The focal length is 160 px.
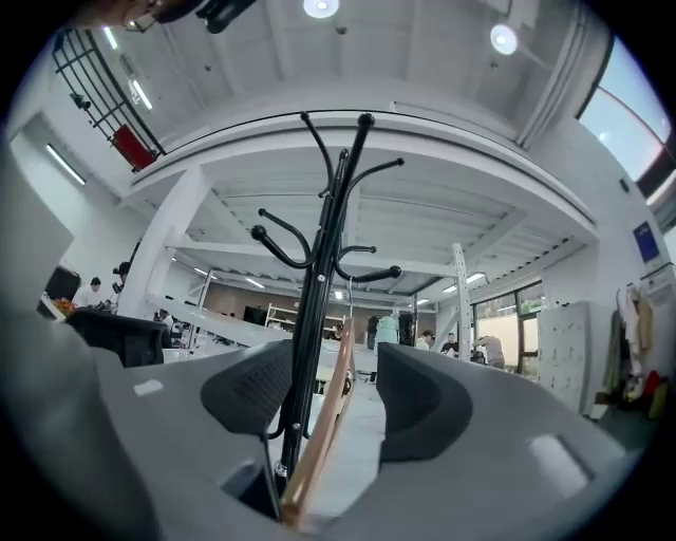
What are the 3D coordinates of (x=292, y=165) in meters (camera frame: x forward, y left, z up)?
(1.115, 0.356, 0.786)

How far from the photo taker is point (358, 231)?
2299 millimetres

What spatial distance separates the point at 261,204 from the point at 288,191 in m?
0.528

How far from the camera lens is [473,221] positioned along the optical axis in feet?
5.350

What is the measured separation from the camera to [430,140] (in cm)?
95.3

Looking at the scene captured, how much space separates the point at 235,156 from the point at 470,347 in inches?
76.73

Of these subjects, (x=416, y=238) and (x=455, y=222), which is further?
(x=416, y=238)

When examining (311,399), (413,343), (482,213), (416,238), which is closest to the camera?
(311,399)

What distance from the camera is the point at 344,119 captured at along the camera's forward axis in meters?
0.955

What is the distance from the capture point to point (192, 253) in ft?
3.042

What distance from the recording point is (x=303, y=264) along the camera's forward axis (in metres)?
0.266

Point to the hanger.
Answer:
(326, 423)

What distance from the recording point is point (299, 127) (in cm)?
103.1

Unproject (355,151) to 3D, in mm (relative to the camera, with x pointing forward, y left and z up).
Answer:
(189, -25, 154)

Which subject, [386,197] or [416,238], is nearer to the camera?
[386,197]

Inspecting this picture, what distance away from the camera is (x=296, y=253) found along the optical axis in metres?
0.748

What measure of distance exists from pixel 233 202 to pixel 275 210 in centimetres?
63.5

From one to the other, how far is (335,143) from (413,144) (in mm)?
565
